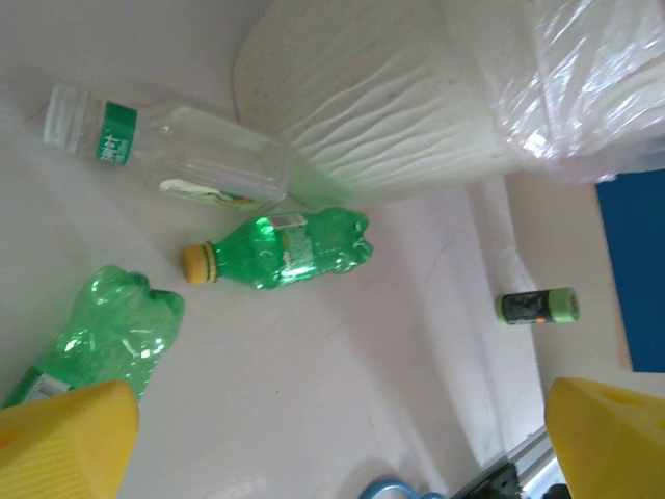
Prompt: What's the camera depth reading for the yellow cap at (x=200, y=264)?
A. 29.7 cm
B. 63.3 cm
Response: A.

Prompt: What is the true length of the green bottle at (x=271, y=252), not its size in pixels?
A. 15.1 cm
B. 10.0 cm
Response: A.

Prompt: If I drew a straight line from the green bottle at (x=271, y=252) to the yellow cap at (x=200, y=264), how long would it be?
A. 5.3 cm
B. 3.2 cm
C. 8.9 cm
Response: A.

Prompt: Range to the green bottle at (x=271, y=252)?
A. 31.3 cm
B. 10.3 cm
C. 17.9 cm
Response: A.

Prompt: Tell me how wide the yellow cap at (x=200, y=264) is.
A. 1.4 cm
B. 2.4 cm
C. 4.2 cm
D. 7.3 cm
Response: B.

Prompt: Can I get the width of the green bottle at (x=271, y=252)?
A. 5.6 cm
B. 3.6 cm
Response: A.

